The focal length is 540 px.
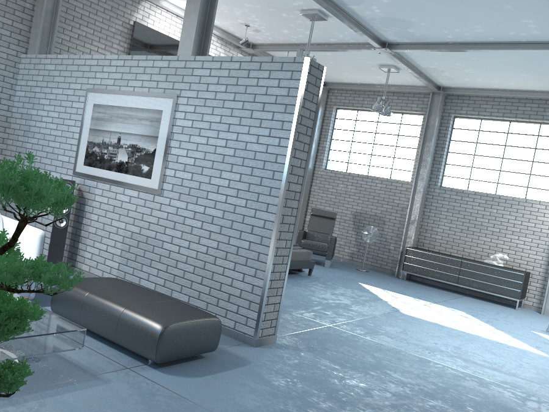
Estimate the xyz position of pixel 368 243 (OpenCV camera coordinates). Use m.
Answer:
(1.95, 0.79, 11.31)

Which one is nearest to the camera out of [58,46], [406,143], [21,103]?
[21,103]

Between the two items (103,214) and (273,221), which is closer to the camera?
(273,221)

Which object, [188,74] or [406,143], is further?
[406,143]

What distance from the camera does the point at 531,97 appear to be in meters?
10.1

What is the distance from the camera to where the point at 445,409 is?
398cm

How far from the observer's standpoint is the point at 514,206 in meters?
10.4

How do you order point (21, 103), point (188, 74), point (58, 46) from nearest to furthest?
point (188, 74) < point (21, 103) < point (58, 46)

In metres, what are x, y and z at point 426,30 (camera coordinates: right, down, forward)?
(2.19, -2.54, 7.90)

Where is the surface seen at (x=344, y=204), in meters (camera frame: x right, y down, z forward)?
(1.60, -0.04, 12.44)

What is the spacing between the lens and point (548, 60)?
828 cm

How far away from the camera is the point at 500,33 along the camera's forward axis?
295 inches

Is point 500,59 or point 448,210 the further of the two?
point 448,210

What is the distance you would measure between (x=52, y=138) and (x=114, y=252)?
72.2 inches

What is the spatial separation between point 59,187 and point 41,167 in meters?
5.77

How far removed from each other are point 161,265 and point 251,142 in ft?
5.12

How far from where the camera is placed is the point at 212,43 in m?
9.95

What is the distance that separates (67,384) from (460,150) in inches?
384

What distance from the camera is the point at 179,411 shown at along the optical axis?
3.14 m

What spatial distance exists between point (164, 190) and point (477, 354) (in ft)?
12.3

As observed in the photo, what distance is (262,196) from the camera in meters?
4.73

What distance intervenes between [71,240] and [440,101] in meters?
7.90

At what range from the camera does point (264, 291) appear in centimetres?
463
